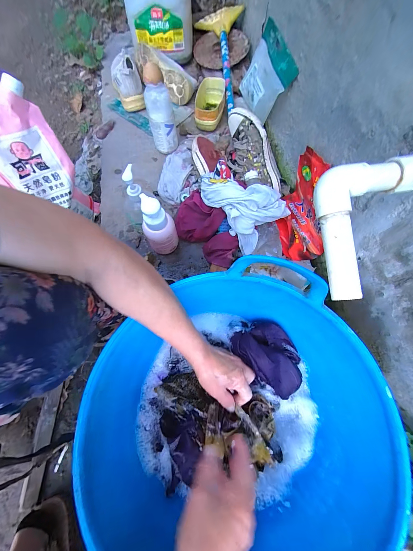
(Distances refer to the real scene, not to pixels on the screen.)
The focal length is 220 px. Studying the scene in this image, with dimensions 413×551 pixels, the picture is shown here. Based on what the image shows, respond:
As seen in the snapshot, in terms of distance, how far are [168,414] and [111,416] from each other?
9.6 cm

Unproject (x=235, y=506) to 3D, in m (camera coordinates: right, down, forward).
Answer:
(0.029, 0.229, 0.221)

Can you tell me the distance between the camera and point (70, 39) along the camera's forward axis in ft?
3.297

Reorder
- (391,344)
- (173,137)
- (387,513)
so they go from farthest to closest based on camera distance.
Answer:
1. (173,137)
2. (391,344)
3. (387,513)

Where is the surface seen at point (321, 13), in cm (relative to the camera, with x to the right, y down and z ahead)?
(22.5, -51.0, 43.6)

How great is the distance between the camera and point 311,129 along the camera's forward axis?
501 millimetres

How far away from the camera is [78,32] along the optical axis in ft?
3.075

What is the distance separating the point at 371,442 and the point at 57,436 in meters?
0.592

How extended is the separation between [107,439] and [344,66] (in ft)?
2.314

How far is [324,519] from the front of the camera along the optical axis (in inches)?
11.95

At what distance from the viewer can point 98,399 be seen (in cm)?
30.0

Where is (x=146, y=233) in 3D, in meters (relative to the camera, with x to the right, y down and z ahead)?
(-0.124, -0.086, 0.464)

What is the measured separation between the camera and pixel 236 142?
575 mm

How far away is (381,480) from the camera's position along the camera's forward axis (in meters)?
0.277

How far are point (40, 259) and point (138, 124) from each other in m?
0.699

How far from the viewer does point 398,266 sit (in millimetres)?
338

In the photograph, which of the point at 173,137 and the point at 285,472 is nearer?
the point at 285,472

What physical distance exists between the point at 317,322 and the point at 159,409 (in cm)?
30.0

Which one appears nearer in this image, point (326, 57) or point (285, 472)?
point (285, 472)

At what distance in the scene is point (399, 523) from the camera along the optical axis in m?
0.244

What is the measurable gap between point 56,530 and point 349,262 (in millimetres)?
677

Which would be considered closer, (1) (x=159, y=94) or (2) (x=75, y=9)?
(1) (x=159, y=94)

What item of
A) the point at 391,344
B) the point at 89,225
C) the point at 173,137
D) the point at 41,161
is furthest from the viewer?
the point at 173,137
